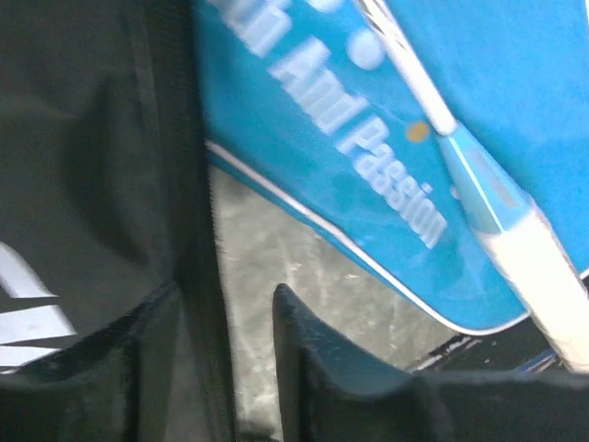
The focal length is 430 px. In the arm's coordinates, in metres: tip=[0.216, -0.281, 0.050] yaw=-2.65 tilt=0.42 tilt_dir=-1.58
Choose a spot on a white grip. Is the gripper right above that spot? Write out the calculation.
White grip: pixel (552, 286)
Spot straight below the gripper: (212, 242)
Error right in the image ≈ 0.145 m
Error up in the image ≈ -0.019 m
Image right, in the arm's axes = (cos(yaw), sin(yaw)) = (cos(-2.65), sin(-2.65)) = (-0.882, -0.472)
Image up, in the arm's axes = (-sin(yaw), cos(yaw)) = (0.472, -0.882)
Move = error right × image right + error up × image up = 0.145 × (-0.882, -0.472) + (-0.019) × (0.472, -0.882) = (-0.137, -0.052) m
New position = tip + move = (0.216, -0.281) + (-0.137, -0.052) = (0.079, -0.333) m
Distance to move = √((-0.137)² + (-0.052)²) = 0.147 m
Lined up (within 0.02 m)? 0.147 ≥ 0.02, so no
